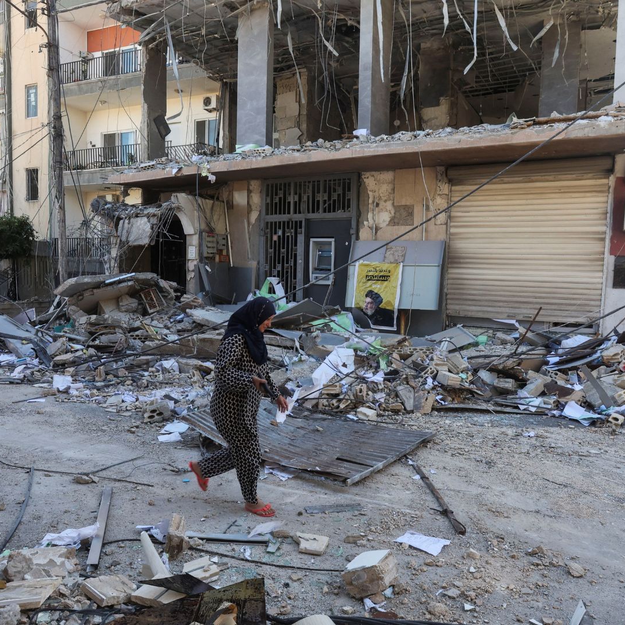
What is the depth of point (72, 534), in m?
3.271
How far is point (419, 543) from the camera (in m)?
3.324
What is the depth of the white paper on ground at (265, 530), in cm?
349.2
